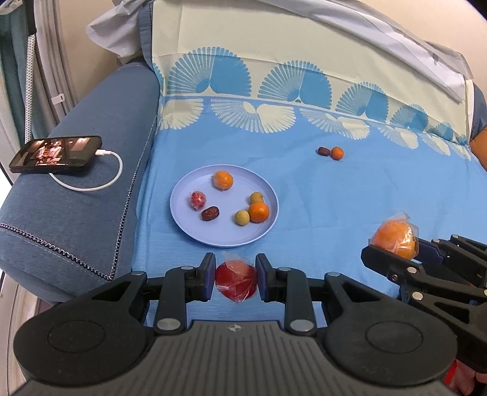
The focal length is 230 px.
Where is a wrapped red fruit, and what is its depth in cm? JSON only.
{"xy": [236, 282], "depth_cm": 12.8}
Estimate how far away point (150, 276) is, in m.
0.319
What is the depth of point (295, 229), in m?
0.413
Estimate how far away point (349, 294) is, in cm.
8.3
